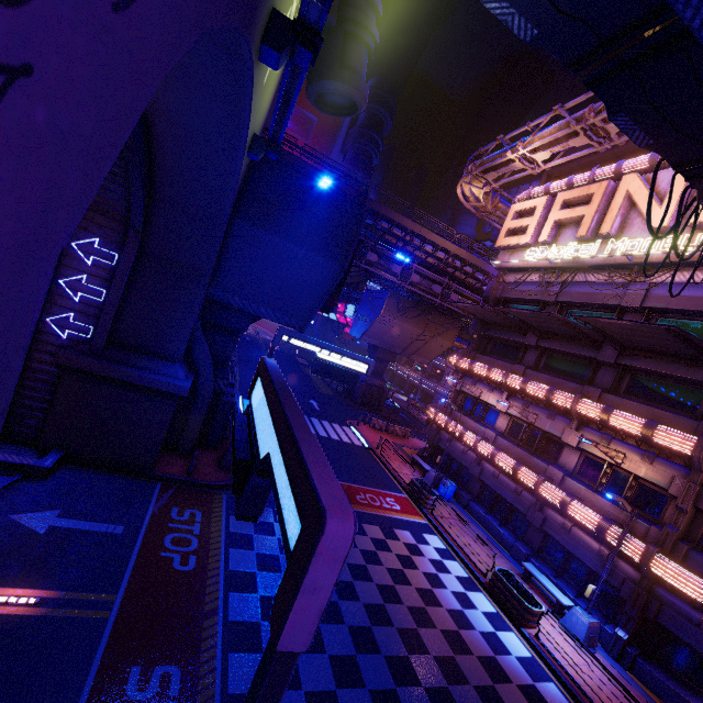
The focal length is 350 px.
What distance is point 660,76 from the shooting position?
7.31 m

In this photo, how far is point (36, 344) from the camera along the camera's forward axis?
496 inches

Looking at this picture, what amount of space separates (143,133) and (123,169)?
1932mm

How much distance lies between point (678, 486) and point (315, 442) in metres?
17.6

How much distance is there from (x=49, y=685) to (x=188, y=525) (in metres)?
5.61

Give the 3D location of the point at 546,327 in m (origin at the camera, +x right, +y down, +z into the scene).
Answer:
(11.50, -1.39, 20.73)

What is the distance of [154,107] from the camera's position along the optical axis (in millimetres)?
8828

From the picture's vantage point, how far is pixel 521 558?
18719 mm

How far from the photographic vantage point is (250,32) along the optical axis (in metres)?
4.45

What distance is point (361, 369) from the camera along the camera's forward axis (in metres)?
18.2

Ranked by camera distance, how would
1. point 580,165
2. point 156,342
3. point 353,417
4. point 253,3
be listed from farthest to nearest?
point 353,417 > point 580,165 > point 156,342 > point 253,3

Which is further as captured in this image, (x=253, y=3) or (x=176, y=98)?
(x=176, y=98)

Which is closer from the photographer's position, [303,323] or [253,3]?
[253,3]

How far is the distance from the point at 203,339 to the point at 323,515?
15247 millimetres

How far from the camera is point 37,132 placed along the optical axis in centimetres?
128

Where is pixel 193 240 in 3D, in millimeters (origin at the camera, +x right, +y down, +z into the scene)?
(-5896, -4171, 13148)

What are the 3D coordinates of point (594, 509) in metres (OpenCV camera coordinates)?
(11.43, 7.41, 16.52)

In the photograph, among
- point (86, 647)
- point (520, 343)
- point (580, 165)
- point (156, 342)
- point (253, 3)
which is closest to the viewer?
point (253, 3)

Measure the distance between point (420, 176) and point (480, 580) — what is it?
80154mm

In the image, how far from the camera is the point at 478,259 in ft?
112

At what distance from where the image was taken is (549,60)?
6562 cm

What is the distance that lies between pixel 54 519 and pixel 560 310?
26209mm

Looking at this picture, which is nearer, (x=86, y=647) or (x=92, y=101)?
(x=92, y=101)
